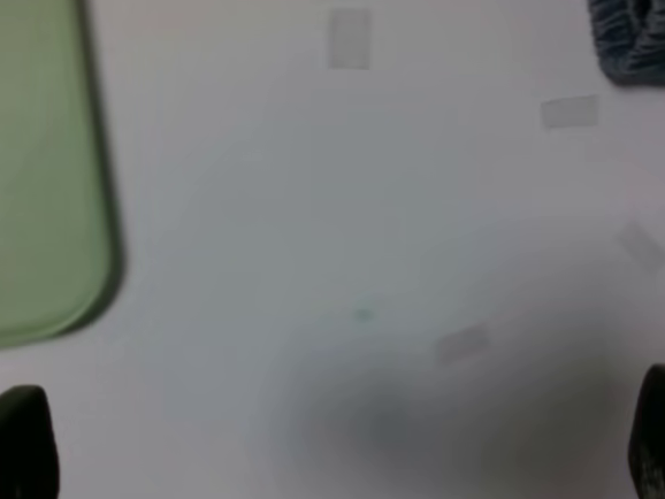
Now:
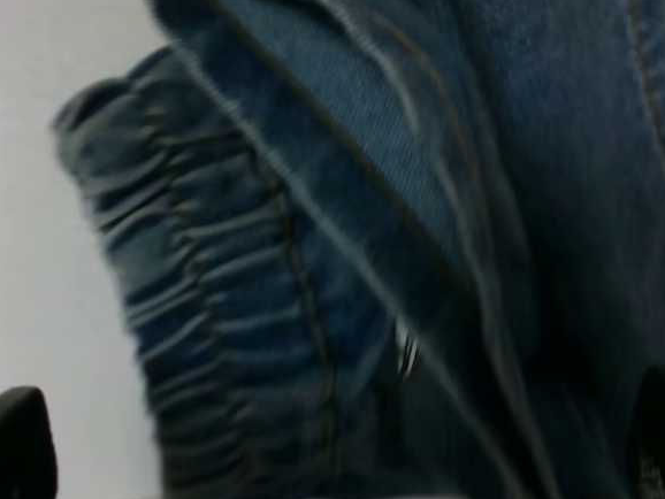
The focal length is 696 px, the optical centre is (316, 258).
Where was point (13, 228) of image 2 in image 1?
out of view
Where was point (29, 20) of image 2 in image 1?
out of view
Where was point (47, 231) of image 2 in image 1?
out of view
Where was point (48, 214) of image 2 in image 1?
out of view
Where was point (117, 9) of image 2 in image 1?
out of view
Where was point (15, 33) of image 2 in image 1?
out of view
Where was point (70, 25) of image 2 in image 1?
out of view
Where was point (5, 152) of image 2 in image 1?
out of view
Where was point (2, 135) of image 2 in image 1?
out of view
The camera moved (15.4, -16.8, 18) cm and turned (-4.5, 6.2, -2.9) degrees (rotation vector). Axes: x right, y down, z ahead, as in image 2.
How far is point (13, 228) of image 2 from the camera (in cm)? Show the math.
Match in image 1: out of view, so can't triangulate
Estimated depth ~ 16.2 cm
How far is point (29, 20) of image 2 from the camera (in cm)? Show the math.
Match in image 1: out of view, so can't triangulate
Estimated depth ~ 16.2 cm
